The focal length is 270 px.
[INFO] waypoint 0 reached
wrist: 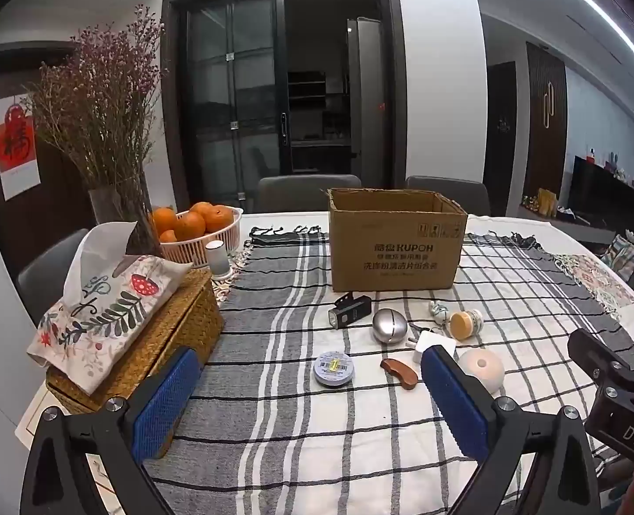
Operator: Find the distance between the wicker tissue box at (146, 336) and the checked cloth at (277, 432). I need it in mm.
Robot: ~180 millimetres.
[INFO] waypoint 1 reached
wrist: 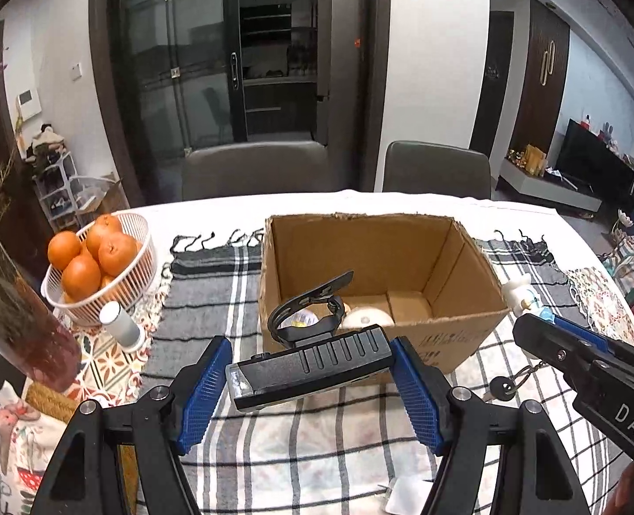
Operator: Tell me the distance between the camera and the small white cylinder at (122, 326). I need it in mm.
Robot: ~291 millimetres.
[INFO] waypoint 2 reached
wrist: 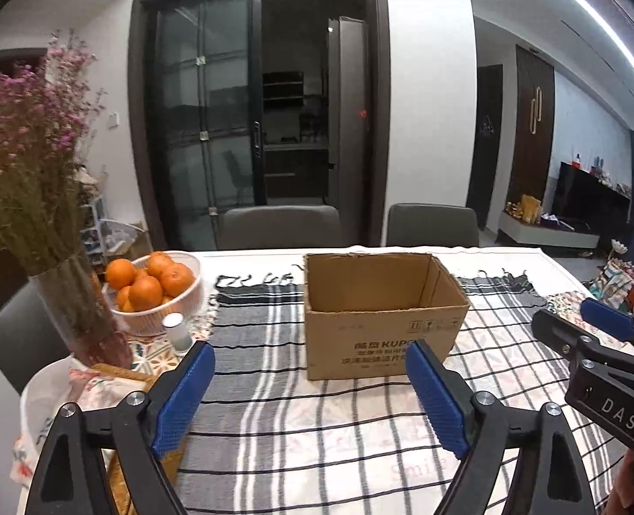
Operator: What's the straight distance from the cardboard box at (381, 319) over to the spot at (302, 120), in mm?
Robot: ~3627 millimetres.
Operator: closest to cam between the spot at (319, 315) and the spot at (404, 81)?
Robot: The spot at (319, 315).
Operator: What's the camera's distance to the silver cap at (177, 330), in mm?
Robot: ~409 millimetres.
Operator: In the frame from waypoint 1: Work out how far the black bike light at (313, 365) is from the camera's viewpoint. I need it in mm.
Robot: ~102 millimetres.
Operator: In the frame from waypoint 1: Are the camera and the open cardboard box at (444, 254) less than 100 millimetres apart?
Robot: No.
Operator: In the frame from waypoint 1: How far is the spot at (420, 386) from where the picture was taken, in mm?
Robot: ~79 millimetres.
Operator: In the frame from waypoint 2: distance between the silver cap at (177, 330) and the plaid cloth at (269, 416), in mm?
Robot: ~214 millimetres.
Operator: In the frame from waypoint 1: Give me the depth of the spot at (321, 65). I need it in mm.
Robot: ~1259 millimetres.
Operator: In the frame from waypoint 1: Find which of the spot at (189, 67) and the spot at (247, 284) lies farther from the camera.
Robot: The spot at (189, 67).
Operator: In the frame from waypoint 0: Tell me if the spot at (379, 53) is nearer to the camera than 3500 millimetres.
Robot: Yes.
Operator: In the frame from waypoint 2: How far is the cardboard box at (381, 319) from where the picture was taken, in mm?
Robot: ~331 millimetres.
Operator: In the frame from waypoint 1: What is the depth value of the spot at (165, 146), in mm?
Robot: ~1351 millimetres.
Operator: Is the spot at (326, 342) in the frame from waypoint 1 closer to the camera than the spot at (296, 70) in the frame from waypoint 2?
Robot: Yes.
